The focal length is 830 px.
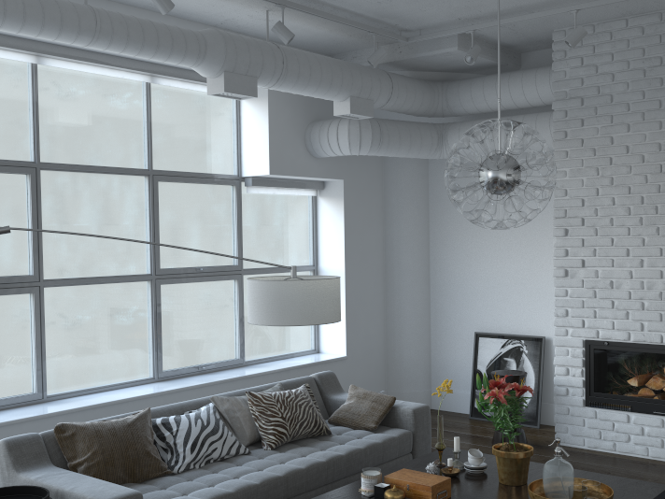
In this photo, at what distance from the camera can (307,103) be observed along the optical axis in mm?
6999

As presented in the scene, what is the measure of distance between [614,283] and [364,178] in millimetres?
2506

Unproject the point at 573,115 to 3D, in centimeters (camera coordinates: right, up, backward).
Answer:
(183, 102, -628)

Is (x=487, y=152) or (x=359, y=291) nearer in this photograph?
(x=487, y=152)

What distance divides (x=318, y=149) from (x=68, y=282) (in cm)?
235

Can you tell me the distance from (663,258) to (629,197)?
0.50 metres

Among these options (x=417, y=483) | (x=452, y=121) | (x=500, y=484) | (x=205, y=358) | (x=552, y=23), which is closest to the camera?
(x=417, y=483)

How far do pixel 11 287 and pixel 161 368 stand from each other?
4.39ft

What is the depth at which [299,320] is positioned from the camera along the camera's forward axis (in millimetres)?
3617

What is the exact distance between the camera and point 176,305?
25.8 meters

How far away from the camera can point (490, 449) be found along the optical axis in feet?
20.8

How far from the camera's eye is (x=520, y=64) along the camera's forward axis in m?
7.20

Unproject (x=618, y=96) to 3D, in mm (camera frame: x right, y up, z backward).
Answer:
(2099, 1119, -6045)

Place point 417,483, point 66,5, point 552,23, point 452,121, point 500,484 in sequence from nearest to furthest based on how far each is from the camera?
point 417,483 < point 500,484 < point 66,5 < point 552,23 < point 452,121

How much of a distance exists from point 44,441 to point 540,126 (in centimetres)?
436

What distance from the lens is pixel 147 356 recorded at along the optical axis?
79.6ft

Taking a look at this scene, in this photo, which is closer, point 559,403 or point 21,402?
point 21,402

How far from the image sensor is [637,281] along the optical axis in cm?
598

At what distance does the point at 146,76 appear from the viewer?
240 inches

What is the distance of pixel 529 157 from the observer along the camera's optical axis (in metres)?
3.90

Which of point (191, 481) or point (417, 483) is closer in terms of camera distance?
point (417, 483)

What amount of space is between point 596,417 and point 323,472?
2.60m

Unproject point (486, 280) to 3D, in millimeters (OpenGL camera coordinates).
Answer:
(1392, -284, -7460)
